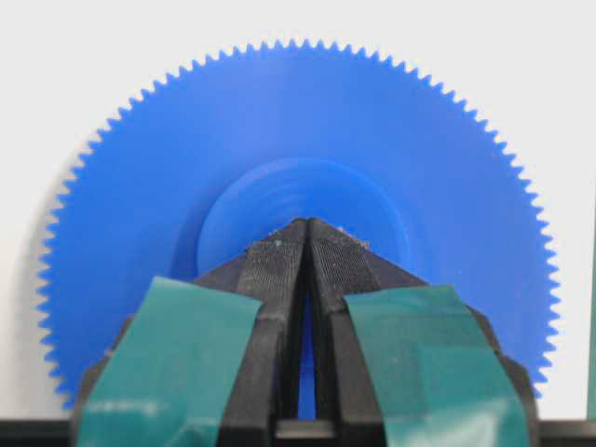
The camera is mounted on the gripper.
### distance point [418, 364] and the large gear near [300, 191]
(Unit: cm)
9.0 cm

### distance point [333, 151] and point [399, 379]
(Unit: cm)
9.8 cm

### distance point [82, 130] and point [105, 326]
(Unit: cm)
5.0 cm

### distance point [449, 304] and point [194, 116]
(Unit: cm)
9.5 cm

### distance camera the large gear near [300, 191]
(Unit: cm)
15.8 cm

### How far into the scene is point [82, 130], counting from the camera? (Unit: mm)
142 mm

